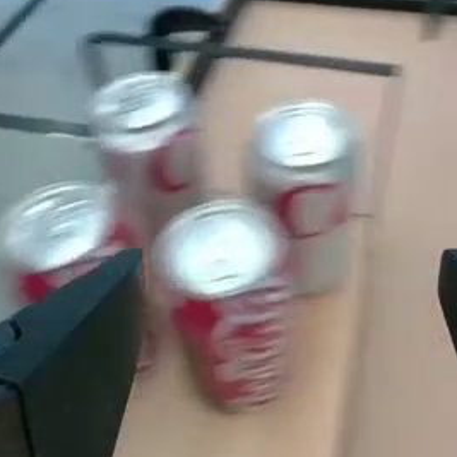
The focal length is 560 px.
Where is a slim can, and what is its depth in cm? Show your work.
Location: (64, 230)
Endpoints: (3, 263), (117, 203)
Size in the image = sqrt((117 - 3)**2 + (263 - 203)**2) = 129 px
Actual size ~ 6.1 cm
Distance = focal length * actual size / size in the image = 560 * 6.1 / 129 = 26.5 cm
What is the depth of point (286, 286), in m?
0.263
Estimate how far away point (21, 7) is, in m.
2.438
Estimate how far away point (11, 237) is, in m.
0.272
